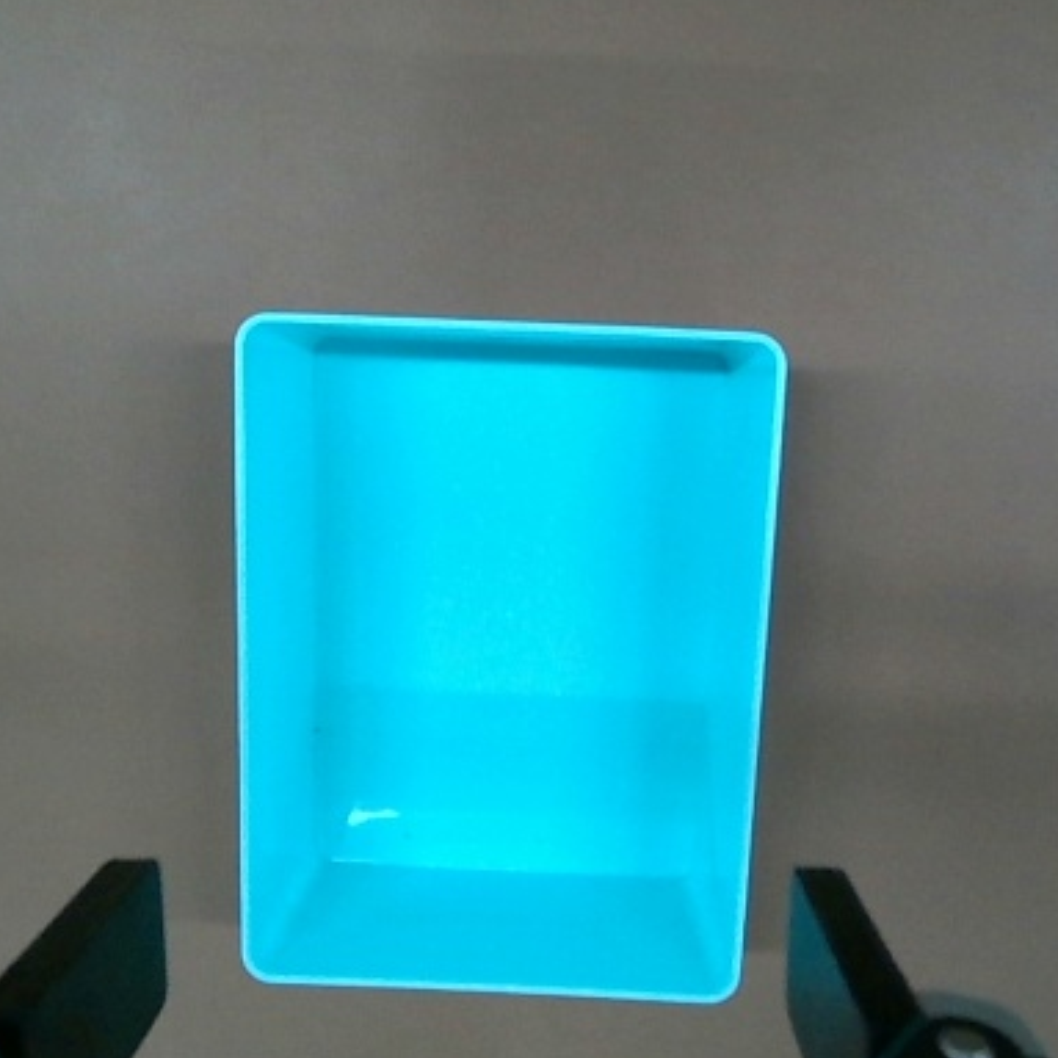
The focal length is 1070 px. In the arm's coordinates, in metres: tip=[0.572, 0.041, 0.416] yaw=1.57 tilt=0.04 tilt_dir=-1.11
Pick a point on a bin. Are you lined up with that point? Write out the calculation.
Bin: pixel (247, 664)
Going straight down, the gripper lands at: (555, 514)
Gap right in the image ≈ -0.133 m
Gap up in the image ≈ -0.051 m
Image right, in the arm's axes = (cos(yaw), sin(yaw)) = (cos(1.57), sin(1.57)) = (0.001, 1.000)
Image up, in the arm's axes = (-sin(yaw), cos(yaw)) = (-1.000, 0.001)
Move = gap right × image right + gap up × image up = -0.133 × (0.001, 1.000) + (-0.051) × (-1.000, 0.001) = (0.051, -0.133) m
Target = tip + move = (0.572, 0.041) + (0.051, -0.133) = (0.623, -0.092) m
Length of the move = √(0.051² + (-0.133)²) = 0.142 m
Lined up (within 0.02 m)? 0.142 ≥ 0.02, so no
